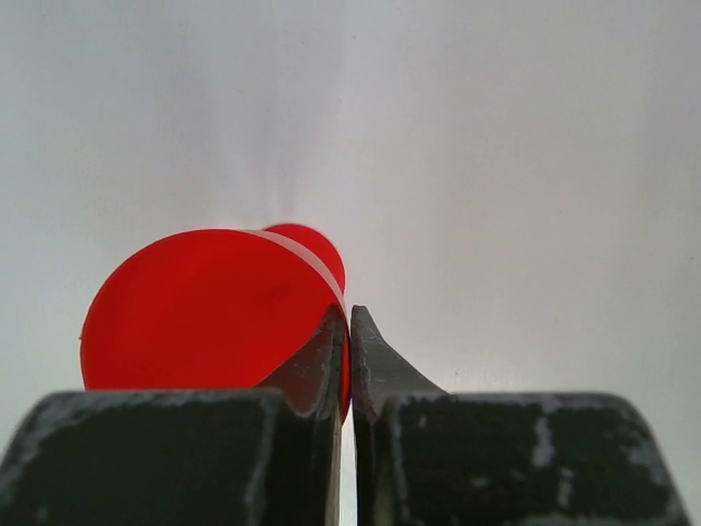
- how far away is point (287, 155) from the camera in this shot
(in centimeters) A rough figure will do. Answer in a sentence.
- The distance from the camera to point (287, 155) comes out to 28 cm.
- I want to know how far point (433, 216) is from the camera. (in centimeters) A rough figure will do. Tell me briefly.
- Looking through the camera, point (433, 216) is about 29 cm away.
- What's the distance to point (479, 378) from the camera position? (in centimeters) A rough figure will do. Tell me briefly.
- The range from the camera to point (479, 378) is 31 cm.
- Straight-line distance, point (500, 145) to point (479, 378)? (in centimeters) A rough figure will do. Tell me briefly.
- distance from point (500, 145) to point (479, 378) is roughly 16 cm
